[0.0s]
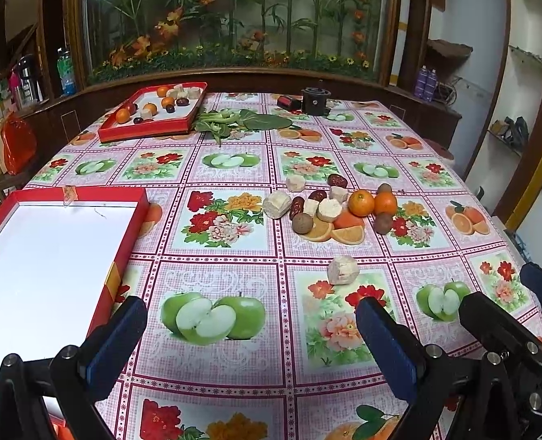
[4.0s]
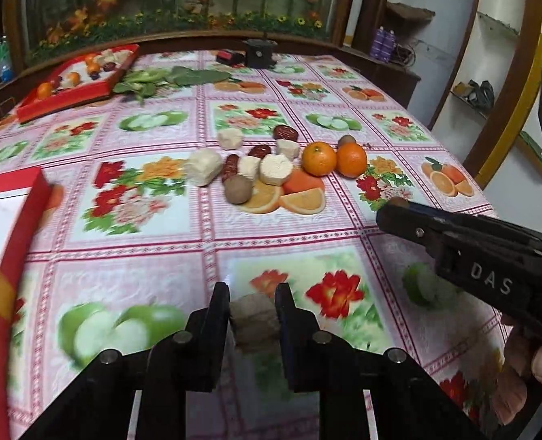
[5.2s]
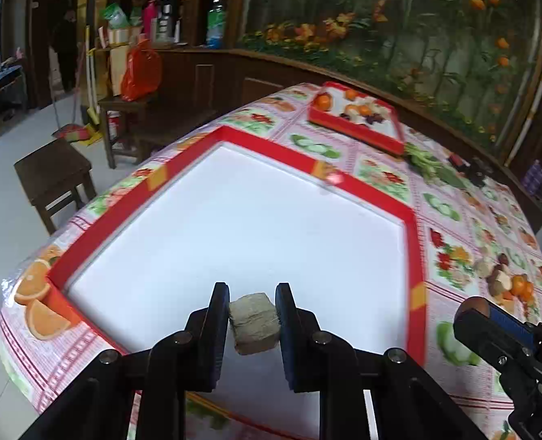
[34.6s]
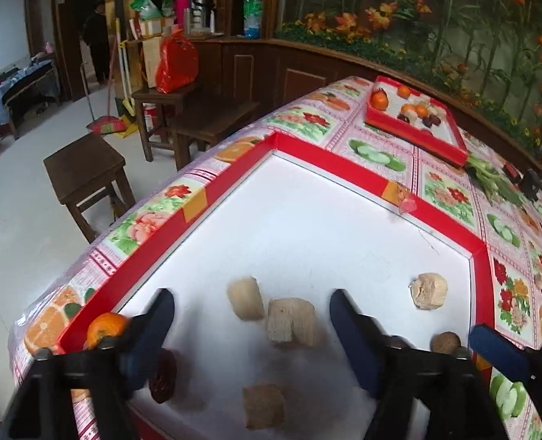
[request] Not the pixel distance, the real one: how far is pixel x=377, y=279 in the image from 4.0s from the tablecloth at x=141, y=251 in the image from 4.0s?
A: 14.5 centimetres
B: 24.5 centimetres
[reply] A
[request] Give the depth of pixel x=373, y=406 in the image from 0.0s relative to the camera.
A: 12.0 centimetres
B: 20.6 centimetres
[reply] A
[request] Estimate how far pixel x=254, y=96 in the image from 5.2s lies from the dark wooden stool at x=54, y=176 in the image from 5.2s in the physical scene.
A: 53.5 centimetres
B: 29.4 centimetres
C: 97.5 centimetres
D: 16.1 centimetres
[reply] C
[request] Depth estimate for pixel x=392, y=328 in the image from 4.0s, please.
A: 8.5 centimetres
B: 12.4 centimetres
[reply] B
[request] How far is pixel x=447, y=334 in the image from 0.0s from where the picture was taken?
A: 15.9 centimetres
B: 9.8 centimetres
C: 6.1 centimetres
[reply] A
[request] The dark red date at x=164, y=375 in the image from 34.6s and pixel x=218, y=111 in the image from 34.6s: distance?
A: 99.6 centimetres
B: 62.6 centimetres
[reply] A
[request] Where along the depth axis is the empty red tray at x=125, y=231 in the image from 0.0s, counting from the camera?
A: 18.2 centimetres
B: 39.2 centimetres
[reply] A
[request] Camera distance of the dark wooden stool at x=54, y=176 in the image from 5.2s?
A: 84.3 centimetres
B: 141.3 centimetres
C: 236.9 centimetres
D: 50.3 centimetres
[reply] D
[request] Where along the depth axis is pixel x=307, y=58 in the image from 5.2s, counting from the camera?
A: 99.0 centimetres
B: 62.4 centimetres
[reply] A
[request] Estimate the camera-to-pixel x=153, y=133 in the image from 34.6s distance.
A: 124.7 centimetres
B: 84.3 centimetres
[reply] A
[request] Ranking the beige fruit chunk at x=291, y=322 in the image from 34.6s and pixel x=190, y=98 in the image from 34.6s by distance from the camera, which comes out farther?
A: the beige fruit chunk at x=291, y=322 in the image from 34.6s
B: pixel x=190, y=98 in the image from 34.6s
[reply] B
